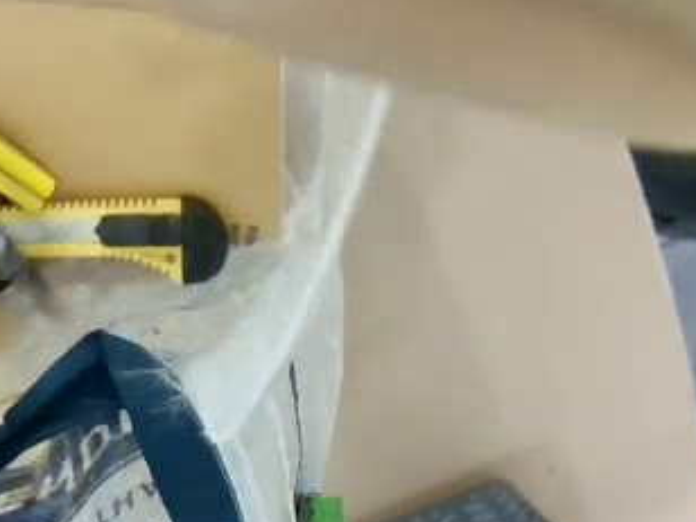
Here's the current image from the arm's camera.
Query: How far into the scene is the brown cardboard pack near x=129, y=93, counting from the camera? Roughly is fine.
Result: Approx. 30 centimetres.
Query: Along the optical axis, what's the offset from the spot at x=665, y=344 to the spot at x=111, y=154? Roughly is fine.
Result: Approx. -13 centimetres.
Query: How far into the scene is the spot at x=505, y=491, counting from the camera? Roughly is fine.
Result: Approx. 42 centimetres.
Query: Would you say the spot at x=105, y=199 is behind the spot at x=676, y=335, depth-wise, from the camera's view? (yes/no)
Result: No.
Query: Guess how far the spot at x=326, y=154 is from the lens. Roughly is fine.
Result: Approx. 37 centimetres.
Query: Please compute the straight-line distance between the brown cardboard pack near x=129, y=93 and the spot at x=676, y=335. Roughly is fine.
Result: Approx. 32 centimetres.
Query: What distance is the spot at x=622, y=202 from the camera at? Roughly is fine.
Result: Approx. 42 centimetres.
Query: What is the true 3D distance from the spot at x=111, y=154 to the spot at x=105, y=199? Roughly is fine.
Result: Approx. 2 centimetres.
